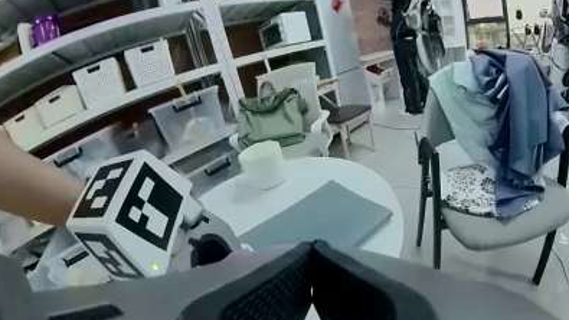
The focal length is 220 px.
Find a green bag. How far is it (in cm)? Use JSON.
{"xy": [274, 117], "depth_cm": 137.4}
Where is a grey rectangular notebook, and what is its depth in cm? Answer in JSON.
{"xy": [334, 214], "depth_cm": 34.5}
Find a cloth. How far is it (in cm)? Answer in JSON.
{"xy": [513, 81], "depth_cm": 50.3}
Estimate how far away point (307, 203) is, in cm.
38.6
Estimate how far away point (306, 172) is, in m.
0.531
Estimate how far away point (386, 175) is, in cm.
154.6
